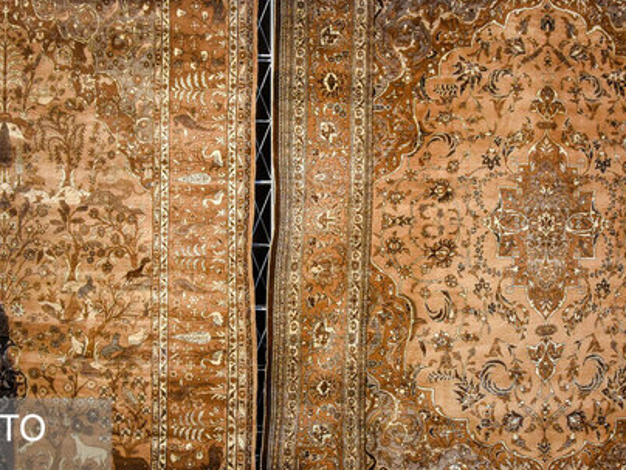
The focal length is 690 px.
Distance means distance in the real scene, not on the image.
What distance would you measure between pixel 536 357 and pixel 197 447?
1956 millimetres

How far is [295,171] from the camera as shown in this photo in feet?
12.5

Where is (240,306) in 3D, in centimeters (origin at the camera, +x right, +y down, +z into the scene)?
(-40, 39, 376)

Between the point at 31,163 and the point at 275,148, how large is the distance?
1.35 metres

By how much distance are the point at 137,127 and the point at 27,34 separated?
80 cm

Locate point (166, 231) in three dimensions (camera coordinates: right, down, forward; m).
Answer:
(-0.80, -0.02, 3.75)

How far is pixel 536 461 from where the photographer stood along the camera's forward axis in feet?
12.9

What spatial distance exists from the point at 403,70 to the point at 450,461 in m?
2.17

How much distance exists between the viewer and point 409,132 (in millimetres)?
3910

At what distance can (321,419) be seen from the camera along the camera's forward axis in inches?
149

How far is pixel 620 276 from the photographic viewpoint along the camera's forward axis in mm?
4072

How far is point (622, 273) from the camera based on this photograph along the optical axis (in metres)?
4.08

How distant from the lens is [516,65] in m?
4.00

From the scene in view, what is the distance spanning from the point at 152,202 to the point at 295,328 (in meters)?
1.04

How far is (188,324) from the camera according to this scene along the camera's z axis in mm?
3750

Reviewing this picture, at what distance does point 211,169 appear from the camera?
12.4 ft

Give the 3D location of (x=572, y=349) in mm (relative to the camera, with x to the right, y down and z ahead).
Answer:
(1456, 648, 4010)

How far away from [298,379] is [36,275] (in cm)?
155
